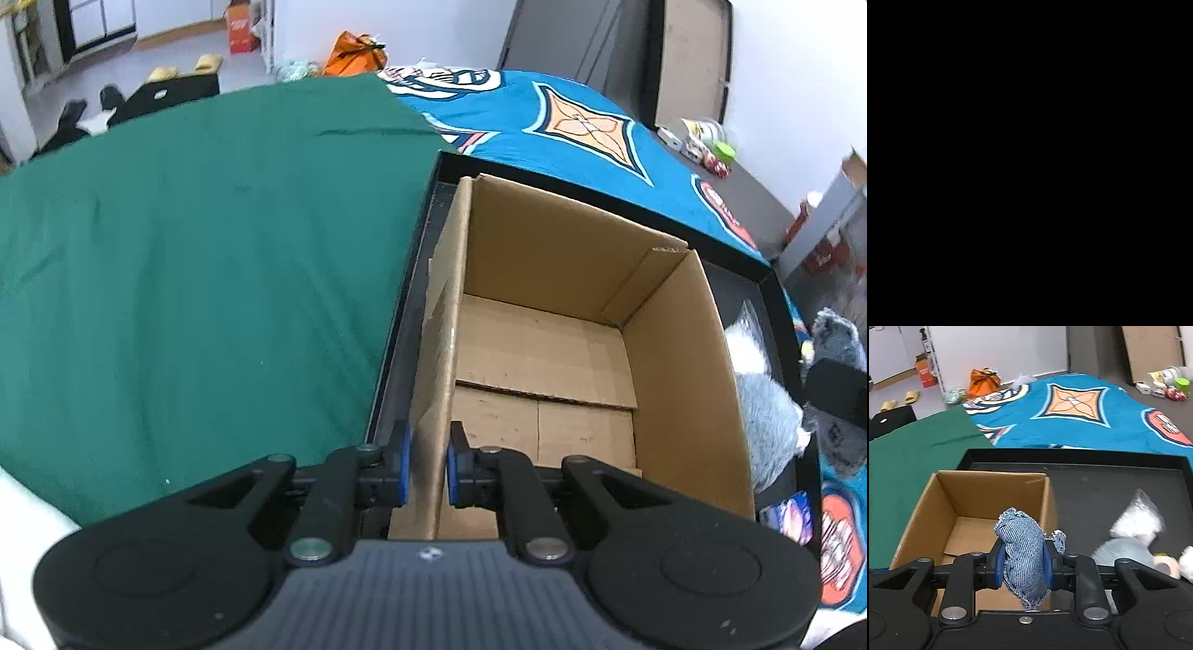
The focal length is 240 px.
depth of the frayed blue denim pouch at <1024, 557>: 113mm
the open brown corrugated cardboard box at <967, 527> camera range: 317mm
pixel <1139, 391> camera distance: 629mm
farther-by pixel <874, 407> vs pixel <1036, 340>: 369mm
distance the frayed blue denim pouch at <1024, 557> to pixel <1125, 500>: 261mm
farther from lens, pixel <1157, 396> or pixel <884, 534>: pixel <1157, 396>
